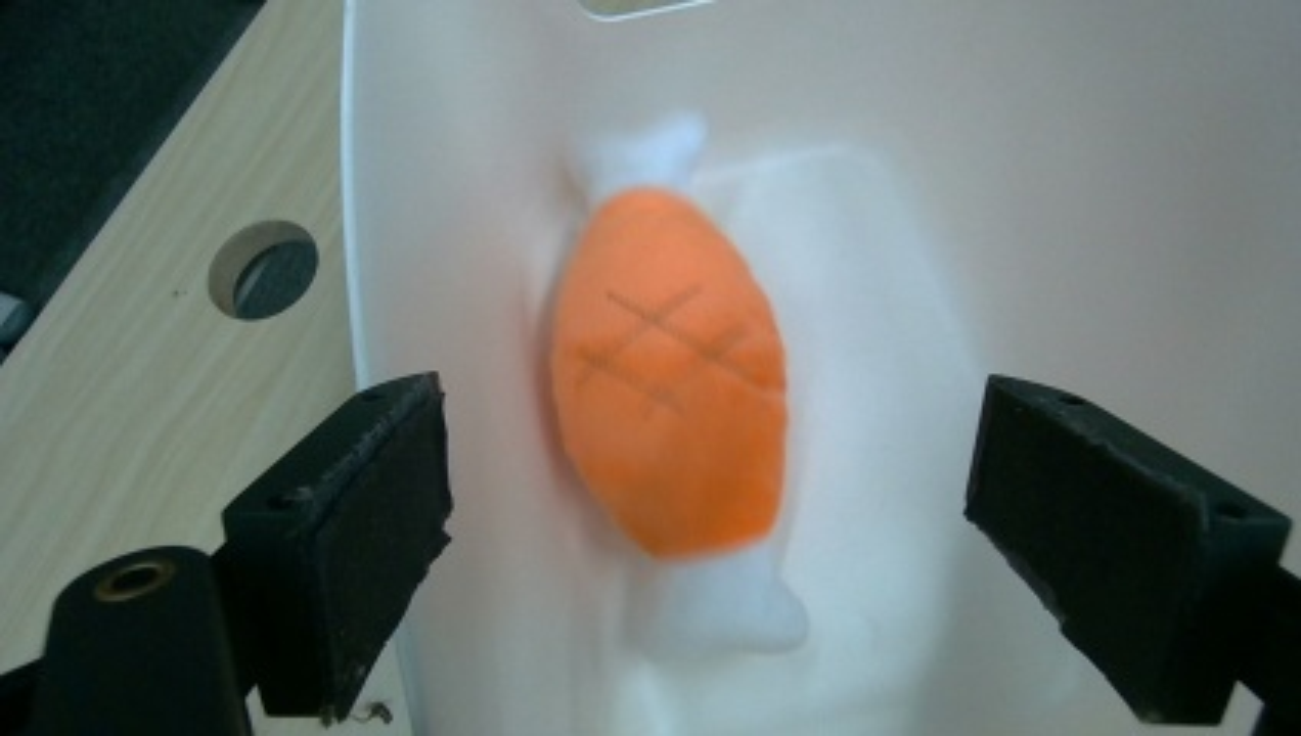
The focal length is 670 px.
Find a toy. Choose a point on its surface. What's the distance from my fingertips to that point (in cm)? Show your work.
Where the fingertips would meet: pixel (707, 412), depth ~ 11.4 cm
Toy: pixel (673, 375), depth ~ 20.3 cm
Forward = object depth - fingertip depth = 20.3 - 11.4 = 8.9 cm
Right of the fingertips ~ -0.3 cm
Down from the fingertips ~ -0.5 cm
Total distance = sqrt(forward**2 + right**2 + down**2) = sqrt(8.9**2 + (-0.3)**2 + (-0.5)**2) = 8.9 cm
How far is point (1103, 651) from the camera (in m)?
0.07
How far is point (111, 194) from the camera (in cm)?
110.1
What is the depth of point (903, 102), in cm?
27.0
